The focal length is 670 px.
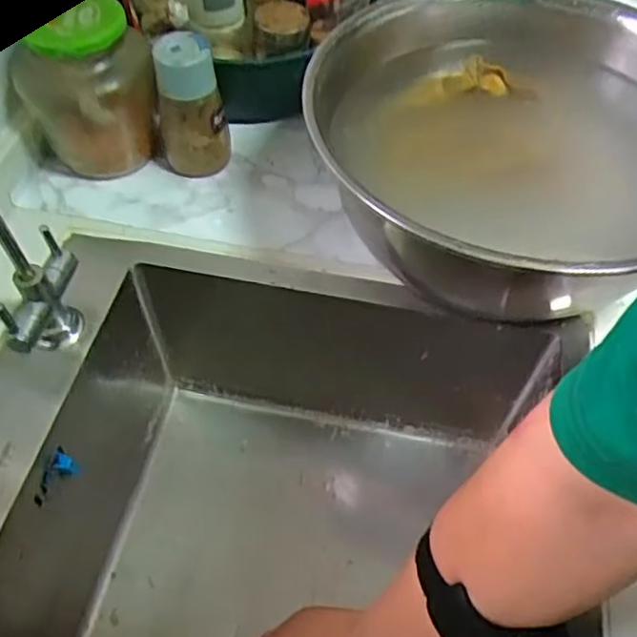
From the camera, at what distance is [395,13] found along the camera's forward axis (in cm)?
58.5

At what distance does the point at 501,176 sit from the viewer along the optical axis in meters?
0.583

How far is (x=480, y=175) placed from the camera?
0.573 meters

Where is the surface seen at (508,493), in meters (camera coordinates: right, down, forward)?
(0.089, 0.082, 0.313)

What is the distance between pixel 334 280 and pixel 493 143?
0.184 m

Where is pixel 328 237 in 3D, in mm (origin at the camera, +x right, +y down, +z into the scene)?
(9, -70, 577)

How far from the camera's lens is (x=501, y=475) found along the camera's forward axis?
1.035 feet

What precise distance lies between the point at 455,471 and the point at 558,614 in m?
0.313

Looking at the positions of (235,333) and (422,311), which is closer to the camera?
(422,311)

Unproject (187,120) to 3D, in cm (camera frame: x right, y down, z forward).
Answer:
(-11.1, -16.8, 56.6)

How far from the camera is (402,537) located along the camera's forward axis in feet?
2.039

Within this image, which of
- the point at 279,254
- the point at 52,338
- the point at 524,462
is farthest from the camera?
the point at 279,254

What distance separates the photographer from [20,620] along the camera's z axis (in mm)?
564

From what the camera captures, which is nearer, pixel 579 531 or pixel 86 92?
pixel 579 531

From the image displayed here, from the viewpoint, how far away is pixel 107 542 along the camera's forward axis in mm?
619

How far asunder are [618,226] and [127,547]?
524 mm

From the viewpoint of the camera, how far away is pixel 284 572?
610 millimetres

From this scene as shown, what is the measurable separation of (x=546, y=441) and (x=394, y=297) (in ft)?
0.865

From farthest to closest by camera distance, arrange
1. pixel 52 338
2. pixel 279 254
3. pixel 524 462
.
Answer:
1. pixel 279 254
2. pixel 52 338
3. pixel 524 462

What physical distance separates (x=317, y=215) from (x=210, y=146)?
11.4cm

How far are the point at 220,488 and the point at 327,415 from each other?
0.422 ft

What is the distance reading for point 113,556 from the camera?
613 millimetres

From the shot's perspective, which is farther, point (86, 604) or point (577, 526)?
point (86, 604)
